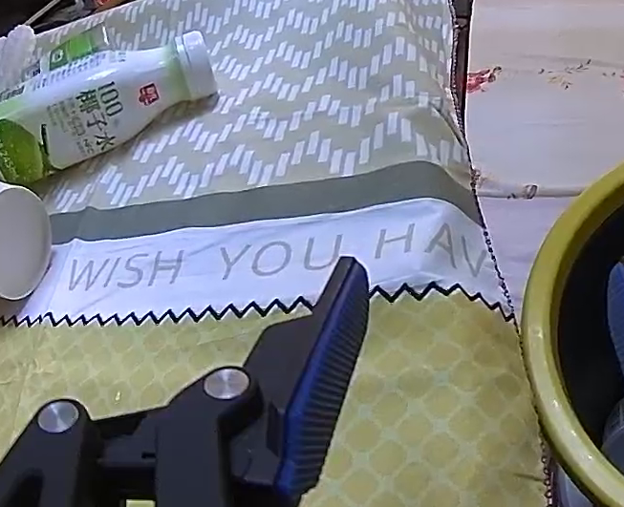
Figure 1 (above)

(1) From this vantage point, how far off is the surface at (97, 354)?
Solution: 24.2cm
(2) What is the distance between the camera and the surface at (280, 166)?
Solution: 28.9cm
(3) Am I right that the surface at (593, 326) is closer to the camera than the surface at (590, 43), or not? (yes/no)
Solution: Yes
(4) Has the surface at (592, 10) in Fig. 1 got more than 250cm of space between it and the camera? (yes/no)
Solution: No
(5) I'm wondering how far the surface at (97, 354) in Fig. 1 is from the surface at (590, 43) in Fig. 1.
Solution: 126.2cm
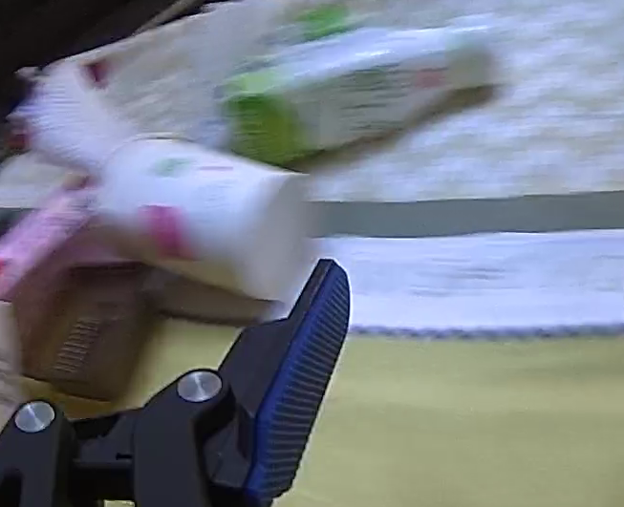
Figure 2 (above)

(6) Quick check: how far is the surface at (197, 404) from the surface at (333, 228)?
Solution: 20.2cm
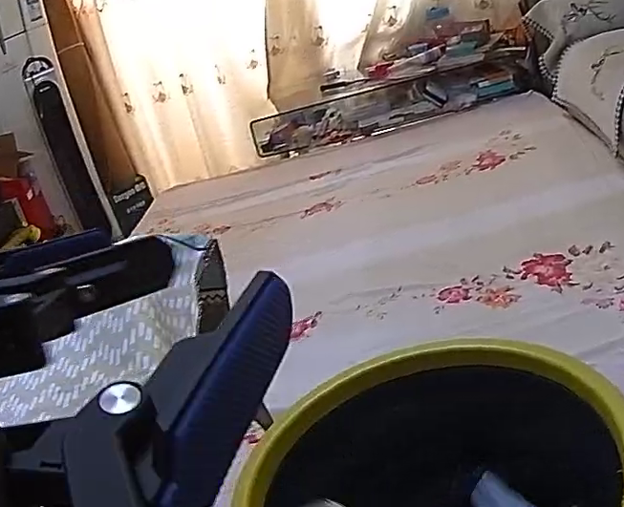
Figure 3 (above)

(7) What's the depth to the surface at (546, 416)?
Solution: 35.2cm
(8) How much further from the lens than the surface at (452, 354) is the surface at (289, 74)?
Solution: 245.6cm
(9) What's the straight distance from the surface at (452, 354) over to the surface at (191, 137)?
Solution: 278.3cm
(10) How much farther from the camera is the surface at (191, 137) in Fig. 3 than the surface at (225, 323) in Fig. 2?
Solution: 273.1cm
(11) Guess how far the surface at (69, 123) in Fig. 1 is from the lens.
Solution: 32.0cm
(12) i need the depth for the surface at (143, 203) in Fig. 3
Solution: 295.5cm
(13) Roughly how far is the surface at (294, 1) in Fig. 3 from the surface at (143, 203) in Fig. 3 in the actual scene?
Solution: 126.6cm
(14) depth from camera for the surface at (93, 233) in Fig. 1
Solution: 29.9cm
